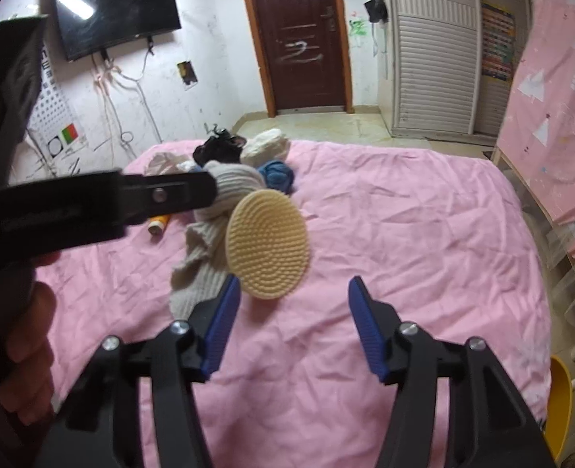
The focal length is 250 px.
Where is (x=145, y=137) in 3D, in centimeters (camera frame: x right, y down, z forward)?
(-80.3, -52.9, 112.8)

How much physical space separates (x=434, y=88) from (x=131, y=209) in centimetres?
204.6

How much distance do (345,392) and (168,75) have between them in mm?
1752

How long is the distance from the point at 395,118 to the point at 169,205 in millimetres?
2000

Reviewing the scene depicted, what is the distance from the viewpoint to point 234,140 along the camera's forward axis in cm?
27.2

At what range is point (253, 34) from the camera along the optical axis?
1739mm

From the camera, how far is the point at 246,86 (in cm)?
217.9

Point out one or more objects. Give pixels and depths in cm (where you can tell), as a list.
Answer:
- slatted wardrobe (433, 52): 115.3 cm
- wall TV (115, 8)
- brush (267, 243): 16.4 cm
- brown door (301, 40): 178.4 cm

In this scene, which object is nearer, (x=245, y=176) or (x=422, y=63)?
(x=245, y=176)

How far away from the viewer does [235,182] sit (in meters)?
0.17

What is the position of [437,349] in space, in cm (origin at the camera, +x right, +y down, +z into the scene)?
(4.9, 3.9, 6.3)

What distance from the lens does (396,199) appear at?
0.658ft

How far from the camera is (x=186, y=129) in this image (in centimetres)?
150.5

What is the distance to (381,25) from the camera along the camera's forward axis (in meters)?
1.25

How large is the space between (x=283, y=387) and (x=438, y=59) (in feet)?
6.65

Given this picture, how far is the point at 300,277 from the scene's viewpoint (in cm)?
16.7

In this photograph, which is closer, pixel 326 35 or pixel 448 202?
pixel 448 202

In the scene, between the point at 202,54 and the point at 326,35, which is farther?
the point at 326,35
